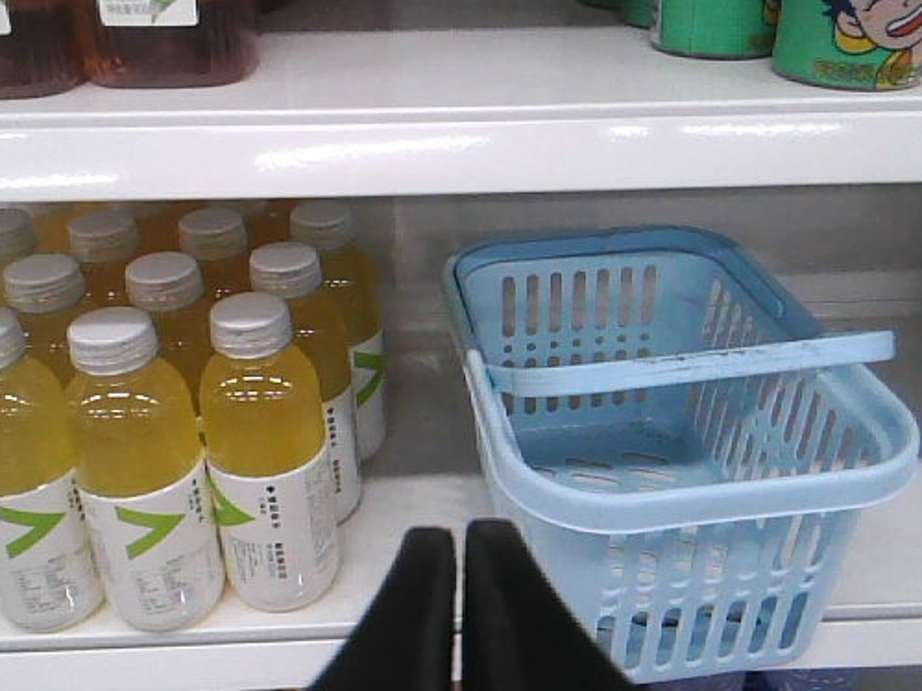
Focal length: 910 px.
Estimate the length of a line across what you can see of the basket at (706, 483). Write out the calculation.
Actual size: about 28.4 cm
Endpoints: (653, 229), (746, 668)
Apparent size = sqrt((746 - 653)^2 + (668 - 229)^2) = 449 px
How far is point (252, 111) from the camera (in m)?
0.373
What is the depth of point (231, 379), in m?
0.460
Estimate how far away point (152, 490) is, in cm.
46.6
